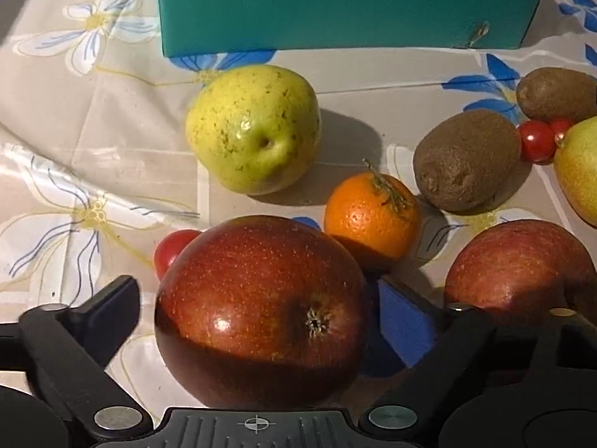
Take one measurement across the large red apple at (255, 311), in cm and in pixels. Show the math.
Actual span ≈ 5.9 cm
Edge pixels: (155, 306), (369, 318)
Apparent span = √((369 − 155)² + (318 − 306)²) = 214 px
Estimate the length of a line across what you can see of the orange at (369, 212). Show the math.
Actual span ≈ 4.3 cm
Edge pixels: (340, 183), (412, 256)
Apparent span = √((412 − 340)² + (256 − 183)²) = 103 px
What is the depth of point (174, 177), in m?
0.229
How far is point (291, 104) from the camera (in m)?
0.187
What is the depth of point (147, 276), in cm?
19.3
